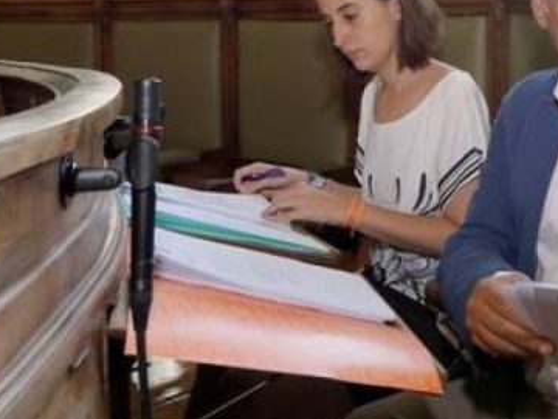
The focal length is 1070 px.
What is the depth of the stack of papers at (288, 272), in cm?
131.1
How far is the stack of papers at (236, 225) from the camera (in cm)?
170.0
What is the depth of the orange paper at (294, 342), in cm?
110.9
